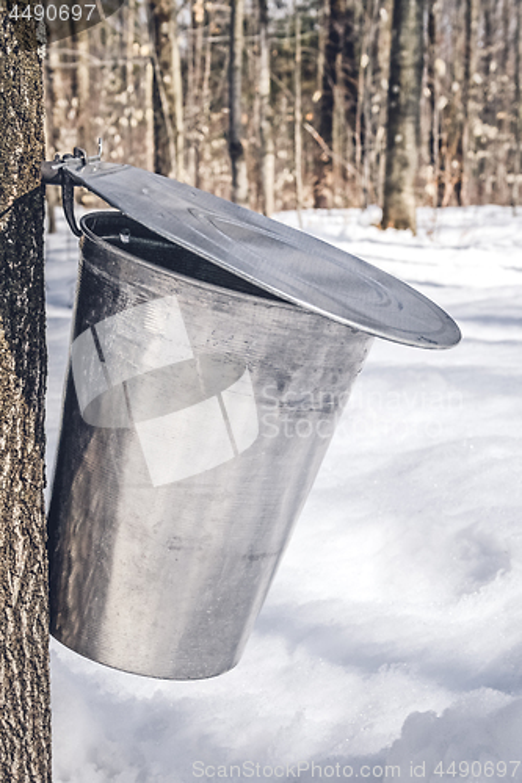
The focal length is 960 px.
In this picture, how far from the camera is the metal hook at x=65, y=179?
about 24 inches
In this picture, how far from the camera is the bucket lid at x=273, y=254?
about 24 inches
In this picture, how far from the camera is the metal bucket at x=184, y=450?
about 24 inches
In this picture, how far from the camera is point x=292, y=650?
about 31 inches
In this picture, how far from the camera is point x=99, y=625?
about 26 inches
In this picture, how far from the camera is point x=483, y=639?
about 31 inches
